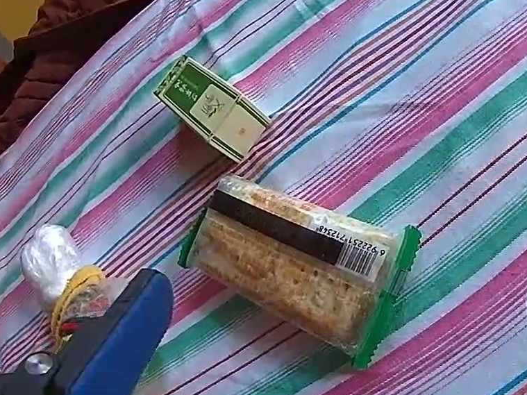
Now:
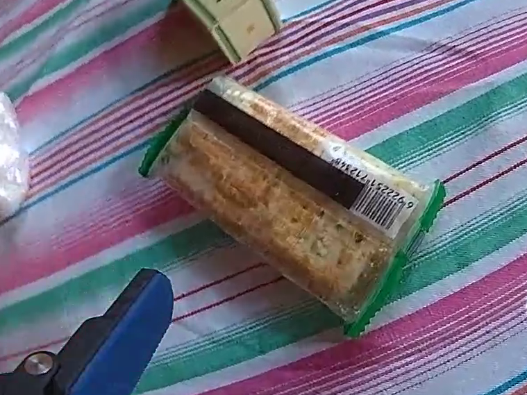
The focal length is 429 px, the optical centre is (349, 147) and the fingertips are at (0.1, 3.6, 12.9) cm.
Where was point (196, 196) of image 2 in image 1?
[223, 276]
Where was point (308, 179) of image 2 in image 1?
[300, 247]
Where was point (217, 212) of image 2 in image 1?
[240, 286]
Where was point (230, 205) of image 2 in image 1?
[248, 279]
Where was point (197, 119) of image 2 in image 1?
[213, 216]
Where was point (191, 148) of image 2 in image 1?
[212, 239]
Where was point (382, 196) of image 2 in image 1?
[359, 249]
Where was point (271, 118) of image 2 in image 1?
[267, 203]
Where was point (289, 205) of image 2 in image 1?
[289, 270]
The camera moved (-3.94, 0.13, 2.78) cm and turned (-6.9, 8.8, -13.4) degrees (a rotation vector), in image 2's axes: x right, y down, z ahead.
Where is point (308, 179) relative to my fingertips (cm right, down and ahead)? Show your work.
Match in image 1: (300, 247)
Lens distortion: small
With the camera's turn undone = (300, 247) rotated by (6.9, -8.8, 13.4) degrees = (217, 175)
Parallax in x = 217 − 308 = -91 px
Pixels from centre = 217 − 349 = -132 px
Depth = (focal length × move right − pixels from centre × move ahead) / parallax = (429 × (-3.94) − (-132) × 2.78) / (-91) = (-1690.26 − (-366.96)) / (-91) = -1323.3 / (-91) = 14.5 cm
Right of the camera = (x − centre x) × depth / focal length = (308 − 349) × 14.5 / 429 = -1.4 cm
Down from the camera = (y − centre y) × depth / focal length = (179 − 147) × 14.5 / 429 = 1.1 cm
Offset = (right, down, depth) − fingertips = (-1.4, 1.1, 14.5) − (0.1, 3.6, 12.9) = (-1.5, -2.5, 1.6) cm
Between the fingers? no
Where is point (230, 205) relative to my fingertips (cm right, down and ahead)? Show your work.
Match in image 1: (248, 279)
Lens distortion: small
With the camera's turn undone = (248, 279) rotated by (6.9, -8.8, 13.4) degrees = (156, 195)
Parallax in x = 156 − 230 = -74 px
Pixels from centre = 156 − 349 = -193 px
Depth = (focal length × move right − pixels from centre × move ahead) / parallax = (429 × (-3.94) − (-193) × 2.78) / (-74) = (-1690.26 − (-536.54)) / (-74) = -1153.72 / (-74) = 15.6 cm
Right of the camera = (x − centre x) × depth / focal length = (230 − 349) × 15.6 / 429 = -4.3 cm
Down from the camera = (y − centre y) × depth / focal length = (205 − 147) × 15.6 / 429 = 2.1 cm
Offset = (right, down, depth) − fingertips = (-4.3, 2.1, 15.6) − (0.1, 3.6, 12.9) = (-4.4, -1.5, 2.7) cm
Between the fingers? no
